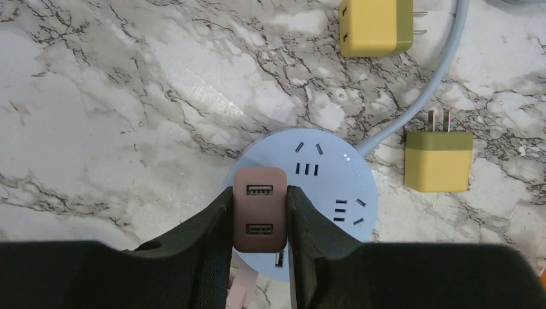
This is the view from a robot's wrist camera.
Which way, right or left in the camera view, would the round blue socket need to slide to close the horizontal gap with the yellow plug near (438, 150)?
right

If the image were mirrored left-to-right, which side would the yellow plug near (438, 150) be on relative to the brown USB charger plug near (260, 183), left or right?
left

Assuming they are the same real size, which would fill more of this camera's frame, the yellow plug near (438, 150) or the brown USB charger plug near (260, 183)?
the brown USB charger plug

